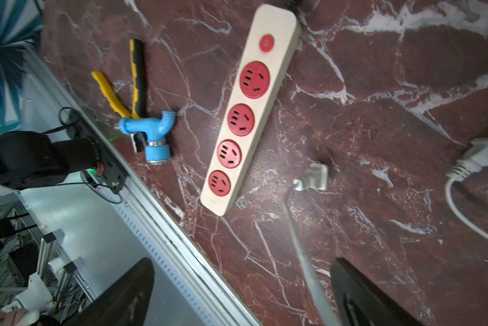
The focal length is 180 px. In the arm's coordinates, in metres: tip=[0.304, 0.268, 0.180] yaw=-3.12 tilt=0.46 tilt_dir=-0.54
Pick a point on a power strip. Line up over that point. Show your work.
Power strip: pixel (272, 40)
Going straight down, the gripper lands at: (292, 175)
Error right in the image ≈ -0.024 m
Error up in the image ≈ 0.143 m
Image right, in the arm's axes = (cos(yaw), sin(yaw)) = (cos(-3.12), sin(-3.12)) = (-1.000, -0.022)
Image up, in the arm's axes = (-sin(yaw), cos(yaw)) = (0.022, -1.000)
Move = error right × image right + error up × image up = -0.024 × (-1.000, -0.022) + 0.143 × (0.022, -1.000) = (0.027, -0.142) m
Goal = tip + move = (0.304, 0.268) + (0.027, -0.142) = (0.331, 0.126) m
Distance to move = √(0.027² + (-0.142)²) = 0.145 m
Lined up before the move (within 0.02 m)? 0.145 ≥ 0.02, so no
